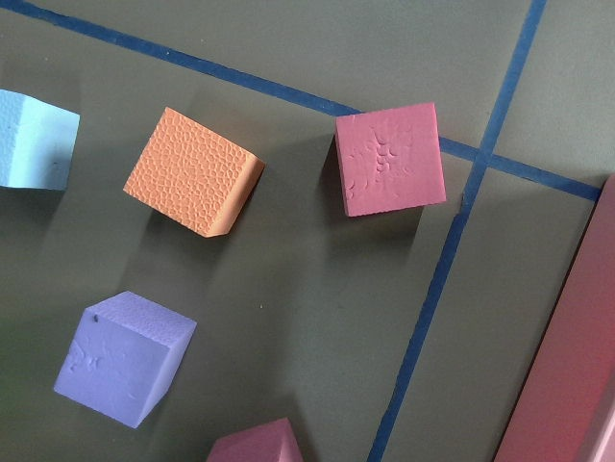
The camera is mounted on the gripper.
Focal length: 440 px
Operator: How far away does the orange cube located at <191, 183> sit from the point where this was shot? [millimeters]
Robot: 274
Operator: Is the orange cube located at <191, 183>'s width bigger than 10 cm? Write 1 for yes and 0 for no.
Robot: 0
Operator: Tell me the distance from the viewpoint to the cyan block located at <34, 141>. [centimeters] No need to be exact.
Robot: 29
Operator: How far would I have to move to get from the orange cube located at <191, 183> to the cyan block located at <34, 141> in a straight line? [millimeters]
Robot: 115
